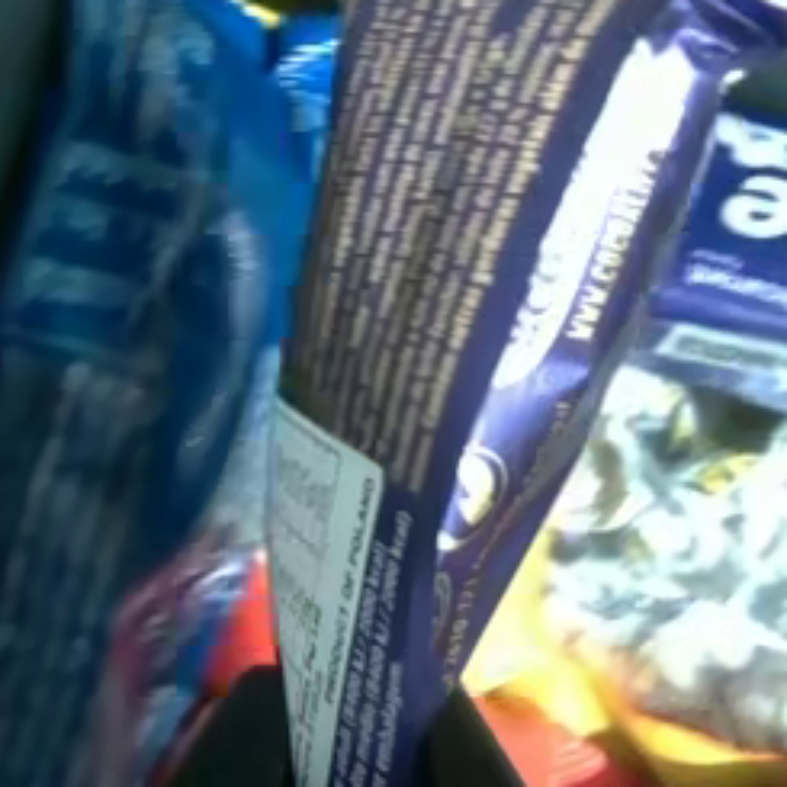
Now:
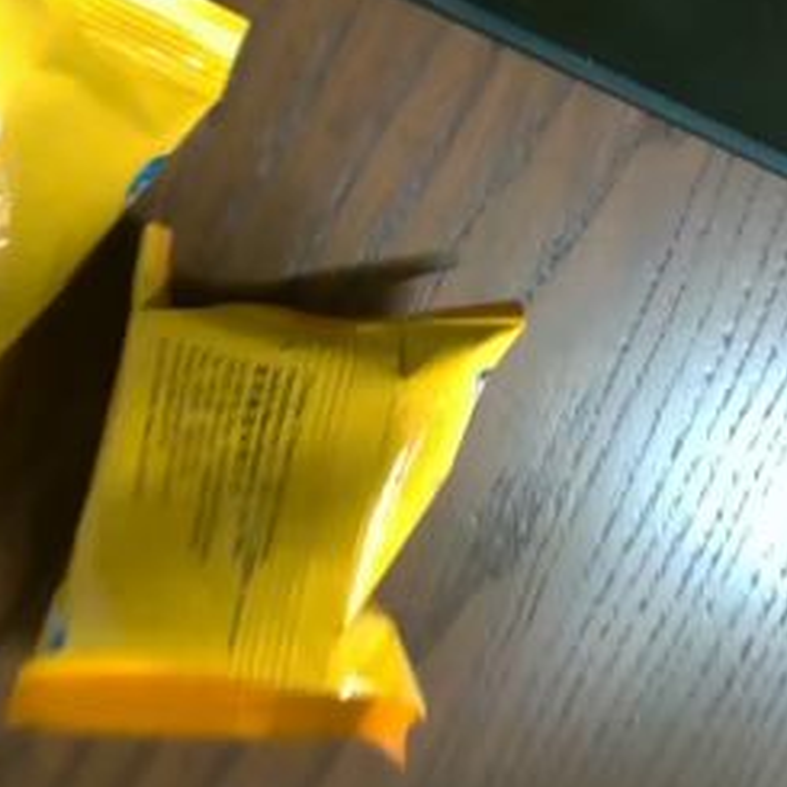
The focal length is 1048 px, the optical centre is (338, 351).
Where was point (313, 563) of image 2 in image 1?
out of view
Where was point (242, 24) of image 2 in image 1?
out of view
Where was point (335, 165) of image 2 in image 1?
out of view
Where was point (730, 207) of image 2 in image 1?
out of view
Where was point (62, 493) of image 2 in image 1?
out of view
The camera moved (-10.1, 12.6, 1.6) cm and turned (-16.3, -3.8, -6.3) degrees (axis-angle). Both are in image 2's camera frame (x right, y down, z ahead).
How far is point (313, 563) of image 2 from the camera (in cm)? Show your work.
Match in image 1: out of view, so can't triangulate
Depth by eye ~ 14.8 cm
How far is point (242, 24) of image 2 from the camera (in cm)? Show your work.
Match in image 1: out of view, so can't triangulate
Depth by eye ~ 16.3 cm
